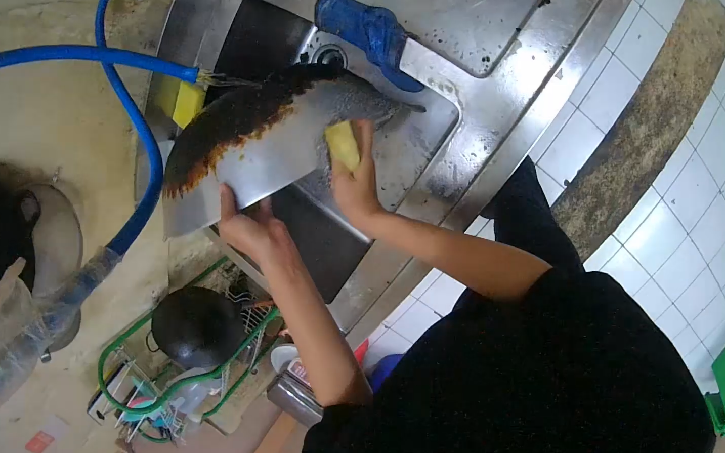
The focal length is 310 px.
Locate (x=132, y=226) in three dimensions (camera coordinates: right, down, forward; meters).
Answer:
(-0.221, 0.002, 0.239)

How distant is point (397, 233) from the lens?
36.4 centimetres

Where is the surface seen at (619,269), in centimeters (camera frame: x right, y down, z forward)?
(119.0, 21.8, 107.7)

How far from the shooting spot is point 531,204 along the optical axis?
53.8cm

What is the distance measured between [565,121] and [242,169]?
1.167 meters

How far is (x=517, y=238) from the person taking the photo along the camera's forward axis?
0.546 metres

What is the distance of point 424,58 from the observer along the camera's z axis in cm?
40.5

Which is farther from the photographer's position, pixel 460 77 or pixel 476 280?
pixel 460 77

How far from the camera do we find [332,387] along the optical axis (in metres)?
0.362

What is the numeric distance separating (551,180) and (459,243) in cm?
102.3

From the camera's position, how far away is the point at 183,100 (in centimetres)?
58.9

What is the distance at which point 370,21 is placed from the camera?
1.321 feet

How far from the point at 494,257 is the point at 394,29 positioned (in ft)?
1.161

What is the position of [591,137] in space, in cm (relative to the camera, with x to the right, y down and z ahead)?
(91.9, -35.3, 96.7)

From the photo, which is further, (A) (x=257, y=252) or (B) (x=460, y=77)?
(B) (x=460, y=77)

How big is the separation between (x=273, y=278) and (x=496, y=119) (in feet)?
1.219

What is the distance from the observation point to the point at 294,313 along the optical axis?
35.1 cm

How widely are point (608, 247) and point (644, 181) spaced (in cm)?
34.6

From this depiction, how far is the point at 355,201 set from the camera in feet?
1.242

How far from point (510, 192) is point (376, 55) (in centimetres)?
38.9
